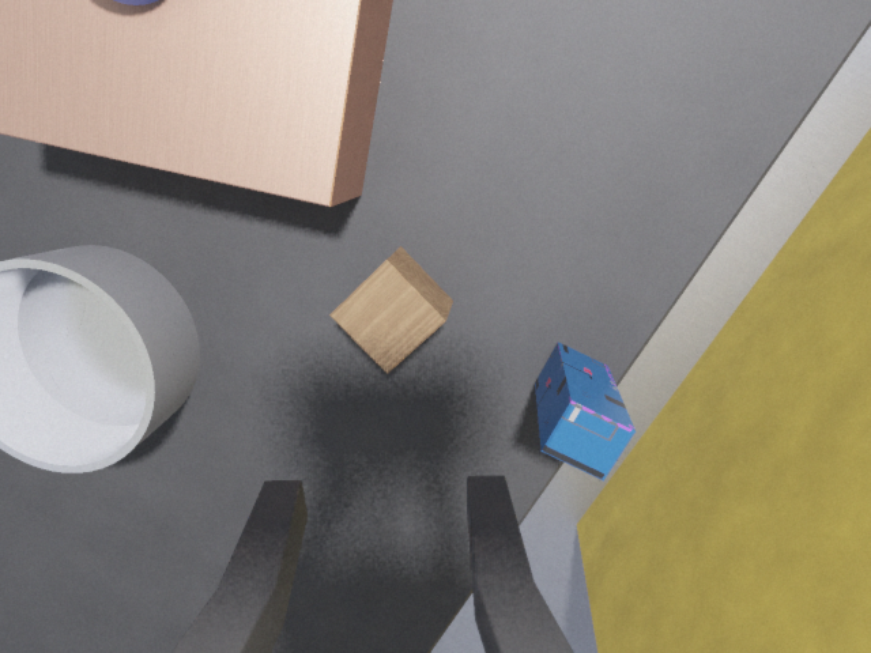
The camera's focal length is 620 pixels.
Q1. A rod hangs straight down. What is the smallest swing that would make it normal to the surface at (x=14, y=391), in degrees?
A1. 88

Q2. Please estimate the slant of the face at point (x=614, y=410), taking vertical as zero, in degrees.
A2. 0

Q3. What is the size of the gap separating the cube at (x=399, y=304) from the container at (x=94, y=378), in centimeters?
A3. 7

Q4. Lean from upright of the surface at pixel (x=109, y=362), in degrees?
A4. 90

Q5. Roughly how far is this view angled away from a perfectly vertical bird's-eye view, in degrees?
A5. 18

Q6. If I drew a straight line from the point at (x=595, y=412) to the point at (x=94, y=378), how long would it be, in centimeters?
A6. 23

